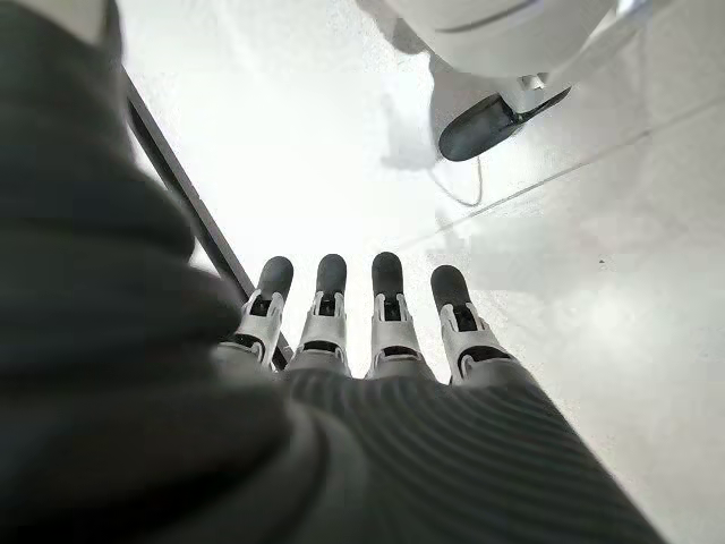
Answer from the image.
- please estimate depth for point (x=356, y=137)
Measure in millimeters.
- The depth is 392 mm.
- how far between point (x=258, y=112) and point (x=356, y=137)
Measure in millimeters.
- roughly 121 mm
- Is it more than 280 mm from the camera to point (x=692, y=452)?
- yes
- Estimate how far from the lens point (x=622, y=240) is. Measure in millimeters.
- 391 mm, roughly.
- Find the distance between point (x=624, y=291) and the camera. Measure in millimeters.
- About 405 mm from the camera.
- How far away from the viewer does point (x=258, y=112) sit (millimeters)?
- That's 399 mm.
